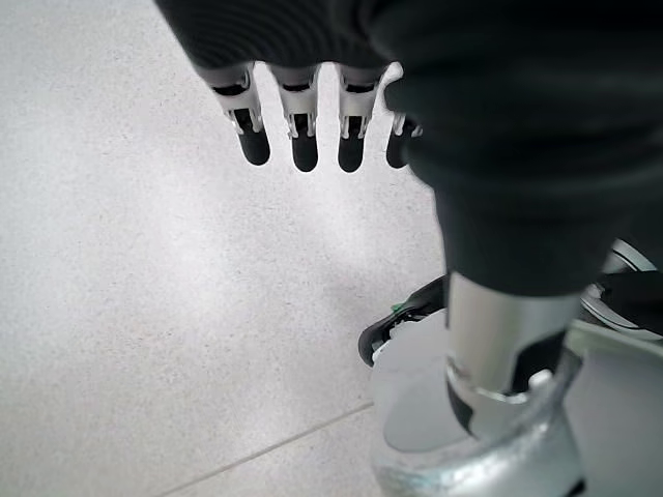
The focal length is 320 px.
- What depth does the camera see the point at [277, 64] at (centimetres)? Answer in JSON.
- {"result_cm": 8.4}
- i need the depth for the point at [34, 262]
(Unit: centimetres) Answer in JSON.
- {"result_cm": 50.2}
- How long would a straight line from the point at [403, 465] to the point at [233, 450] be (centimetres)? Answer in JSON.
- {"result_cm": 39.8}
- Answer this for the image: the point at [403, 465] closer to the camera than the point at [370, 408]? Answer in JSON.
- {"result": true}
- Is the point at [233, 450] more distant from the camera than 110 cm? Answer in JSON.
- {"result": false}
